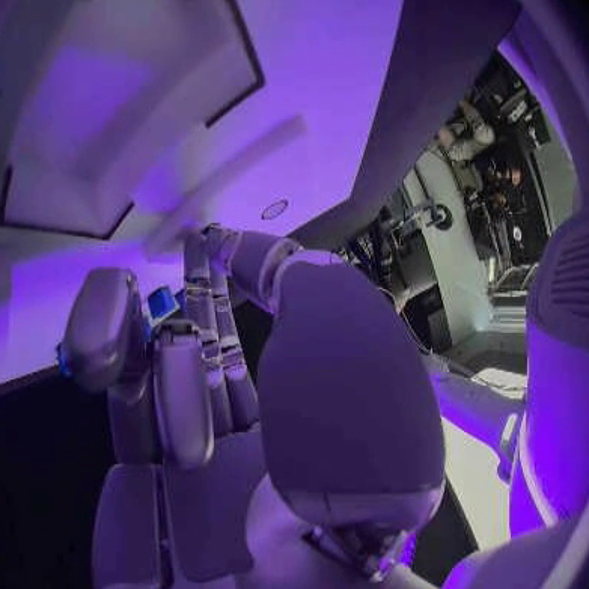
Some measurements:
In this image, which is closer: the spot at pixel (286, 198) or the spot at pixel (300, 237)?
the spot at pixel (286, 198)
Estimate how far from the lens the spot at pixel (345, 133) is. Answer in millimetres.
117 millimetres
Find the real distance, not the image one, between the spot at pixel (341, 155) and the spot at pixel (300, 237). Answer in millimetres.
165 millimetres
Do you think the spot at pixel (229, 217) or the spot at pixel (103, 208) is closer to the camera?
the spot at pixel (103, 208)
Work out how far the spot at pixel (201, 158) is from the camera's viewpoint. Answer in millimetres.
74 millimetres
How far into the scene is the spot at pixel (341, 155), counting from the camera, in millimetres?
142 millimetres
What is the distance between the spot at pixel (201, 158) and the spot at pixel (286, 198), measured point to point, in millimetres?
89 millimetres
